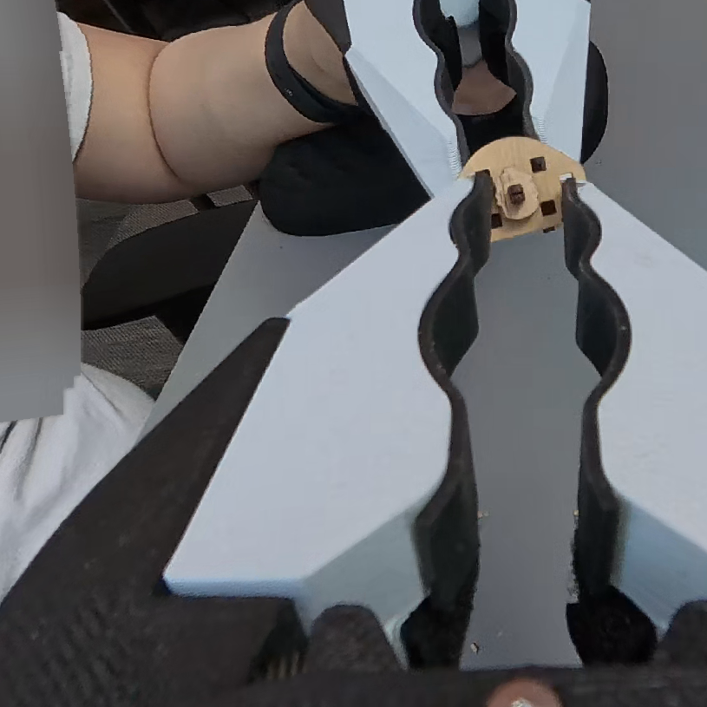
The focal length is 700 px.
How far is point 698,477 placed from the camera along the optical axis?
0.226 ft

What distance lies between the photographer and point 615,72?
0.320 meters

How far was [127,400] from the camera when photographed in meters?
0.459

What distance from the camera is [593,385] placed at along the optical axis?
227 mm

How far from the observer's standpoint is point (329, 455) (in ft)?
0.266

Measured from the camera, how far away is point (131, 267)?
2.064 feet

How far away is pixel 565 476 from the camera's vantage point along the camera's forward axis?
216mm

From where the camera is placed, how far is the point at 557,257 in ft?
0.881

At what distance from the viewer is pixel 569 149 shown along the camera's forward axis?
163mm
